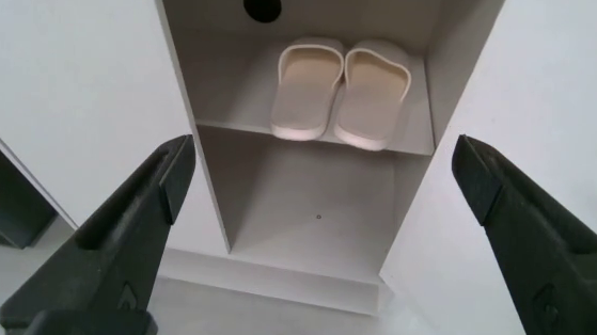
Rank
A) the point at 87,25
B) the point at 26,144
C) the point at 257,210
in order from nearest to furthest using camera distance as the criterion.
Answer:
1. the point at 87,25
2. the point at 26,144
3. the point at 257,210

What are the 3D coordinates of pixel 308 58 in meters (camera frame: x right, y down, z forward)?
(0.015, -0.166, 0.525)

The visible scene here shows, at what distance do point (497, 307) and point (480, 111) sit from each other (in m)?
0.26

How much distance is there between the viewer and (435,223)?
1.336 ft

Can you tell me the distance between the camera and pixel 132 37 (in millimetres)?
315

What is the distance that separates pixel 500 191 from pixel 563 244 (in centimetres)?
2.5

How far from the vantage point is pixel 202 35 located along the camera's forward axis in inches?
23.81

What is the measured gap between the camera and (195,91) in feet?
1.67

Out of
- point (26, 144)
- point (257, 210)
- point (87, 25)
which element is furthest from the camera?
point (257, 210)

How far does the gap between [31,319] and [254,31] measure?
2.007 feet

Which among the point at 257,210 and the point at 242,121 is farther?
the point at 257,210

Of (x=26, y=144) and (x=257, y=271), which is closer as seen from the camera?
(x=26, y=144)

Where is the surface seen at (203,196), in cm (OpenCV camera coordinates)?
(-12.9, 4.0, 47.9)

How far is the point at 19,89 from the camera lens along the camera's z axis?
15.03 inches

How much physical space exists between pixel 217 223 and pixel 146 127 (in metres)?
0.19

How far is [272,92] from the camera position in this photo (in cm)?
51.3

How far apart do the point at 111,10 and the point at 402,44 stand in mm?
431

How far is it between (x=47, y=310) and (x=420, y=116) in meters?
0.46

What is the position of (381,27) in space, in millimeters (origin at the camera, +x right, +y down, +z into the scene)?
(134, -226, 554)

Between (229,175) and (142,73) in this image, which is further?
(229,175)

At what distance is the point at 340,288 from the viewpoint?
0.69 m

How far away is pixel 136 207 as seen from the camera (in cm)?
8.8

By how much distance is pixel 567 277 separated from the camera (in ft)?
0.24
